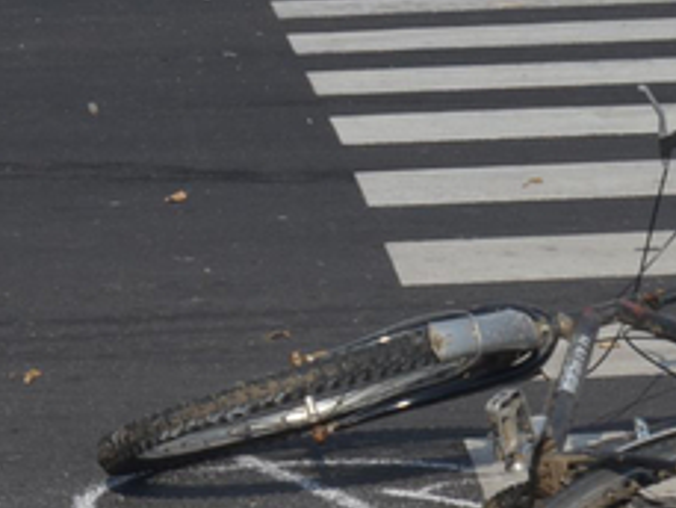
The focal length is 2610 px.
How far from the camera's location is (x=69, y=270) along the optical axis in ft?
29.2

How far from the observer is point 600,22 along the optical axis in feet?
42.2

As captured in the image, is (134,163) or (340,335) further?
(134,163)

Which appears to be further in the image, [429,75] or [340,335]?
[429,75]

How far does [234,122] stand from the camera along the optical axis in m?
11.0

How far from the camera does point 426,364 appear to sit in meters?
6.17

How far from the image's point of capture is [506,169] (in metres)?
10.2

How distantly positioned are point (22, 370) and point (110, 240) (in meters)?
1.49

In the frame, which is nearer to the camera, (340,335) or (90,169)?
(340,335)

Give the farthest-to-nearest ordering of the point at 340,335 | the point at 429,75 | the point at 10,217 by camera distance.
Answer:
1. the point at 429,75
2. the point at 10,217
3. the point at 340,335

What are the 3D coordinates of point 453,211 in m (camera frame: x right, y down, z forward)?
(0.42, -0.16, 9.57)

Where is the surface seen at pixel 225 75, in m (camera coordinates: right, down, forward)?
(-0.51, -0.81, 11.88)

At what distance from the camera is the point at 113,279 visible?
8.78 meters

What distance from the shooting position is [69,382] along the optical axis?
7702 millimetres

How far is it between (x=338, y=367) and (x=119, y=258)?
115 inches

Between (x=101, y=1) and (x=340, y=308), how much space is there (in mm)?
5545

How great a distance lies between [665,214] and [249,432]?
371 cm

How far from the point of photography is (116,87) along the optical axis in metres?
11.7

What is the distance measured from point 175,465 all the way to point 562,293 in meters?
2.28

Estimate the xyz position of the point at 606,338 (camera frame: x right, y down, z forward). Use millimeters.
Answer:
(744, 233, 7201)

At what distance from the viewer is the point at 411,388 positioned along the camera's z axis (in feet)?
20.4

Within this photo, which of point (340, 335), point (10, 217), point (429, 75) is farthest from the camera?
point (429, 75)

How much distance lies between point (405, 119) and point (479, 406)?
3.72 meters
